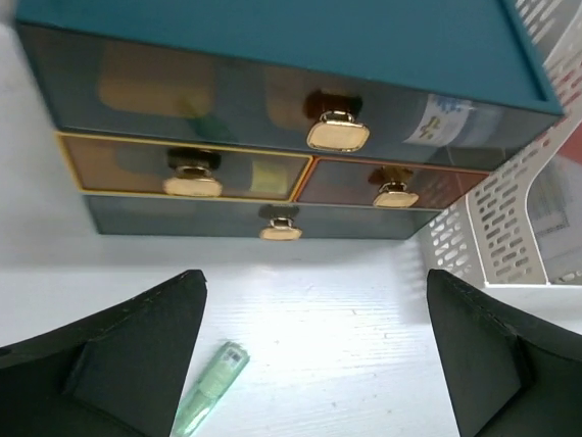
Do you know how wide the pale green translucent tube is? Give it in inches. Use a full sentence. Answer: The breadth of the pale green translucent tube is about 0.9 inches.
Depth to the pale green translucent tube, please. Give it in inches. Use a full sentence. Answer: The pale green translucent tube lies at roughly 13.1 inches from the camera.
